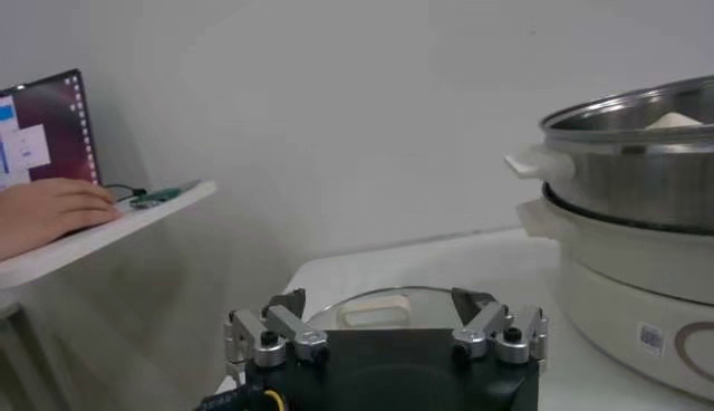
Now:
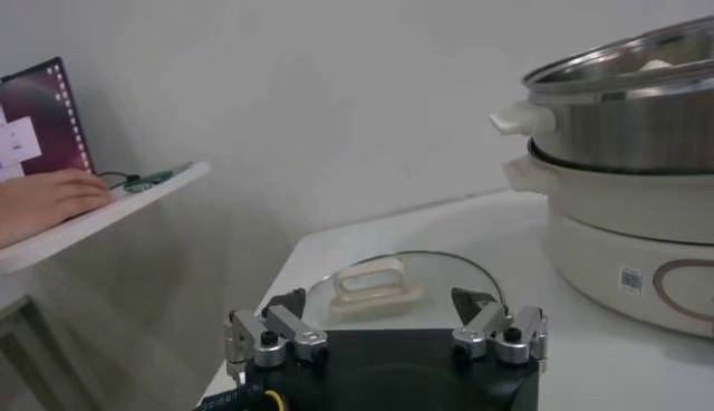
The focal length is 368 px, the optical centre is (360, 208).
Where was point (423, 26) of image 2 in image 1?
[439, 62]
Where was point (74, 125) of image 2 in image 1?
[85, 136]
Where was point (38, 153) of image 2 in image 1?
[47, 161]
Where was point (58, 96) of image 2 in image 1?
[73, 106]
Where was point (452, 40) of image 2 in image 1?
[467, 77]
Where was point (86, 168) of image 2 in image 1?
[93, 178]
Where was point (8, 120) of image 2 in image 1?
[20, 126]
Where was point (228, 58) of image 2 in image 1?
[244, 80]
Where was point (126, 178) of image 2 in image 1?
[132, 191]
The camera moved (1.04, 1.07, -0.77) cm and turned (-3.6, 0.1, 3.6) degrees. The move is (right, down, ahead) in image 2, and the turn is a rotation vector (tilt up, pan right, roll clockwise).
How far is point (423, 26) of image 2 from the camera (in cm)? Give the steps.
Match in image 1: (439, 62)
Lens distortion: small
Without the rotation = (439, 62) rotated by (3.6, -0.1, -3.6) degrees = (430, 30)
Disparity in x = 430 - 423 = 7 px, too small to triangulate
Depth ≈ 61.0 cm
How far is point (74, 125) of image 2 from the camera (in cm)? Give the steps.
Match in image 1: (85, 136)
Lens distortion: small
Without the rotation = (85, 136) rotated by (3.6, -0.1, -3.6) degrees = (76, 129)
Disparity in y = 129 - 125 = 4 px, too small to triangulate
Depth ≈ 67.2 cm
